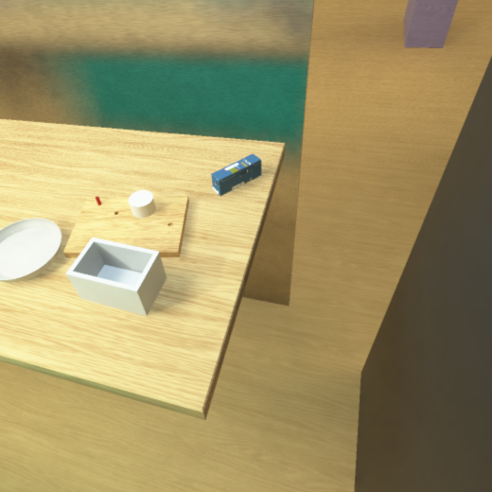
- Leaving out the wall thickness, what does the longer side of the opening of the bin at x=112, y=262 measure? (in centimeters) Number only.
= 9.6
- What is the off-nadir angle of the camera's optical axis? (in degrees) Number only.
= 42
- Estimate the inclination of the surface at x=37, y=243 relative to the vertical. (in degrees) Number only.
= 90
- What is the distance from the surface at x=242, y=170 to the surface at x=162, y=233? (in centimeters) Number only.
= 18.3
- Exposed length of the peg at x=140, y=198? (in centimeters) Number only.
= 2.6
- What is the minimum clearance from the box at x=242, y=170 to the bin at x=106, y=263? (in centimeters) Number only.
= 19.2
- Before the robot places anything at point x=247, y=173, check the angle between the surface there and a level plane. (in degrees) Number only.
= 90
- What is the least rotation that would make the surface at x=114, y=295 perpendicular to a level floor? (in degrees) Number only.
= 0
